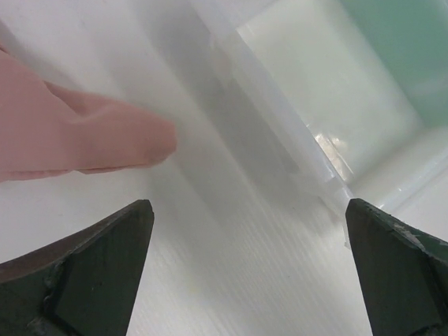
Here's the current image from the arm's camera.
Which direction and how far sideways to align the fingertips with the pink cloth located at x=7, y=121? 13.1 cm left or so.
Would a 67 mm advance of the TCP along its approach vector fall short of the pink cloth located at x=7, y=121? No
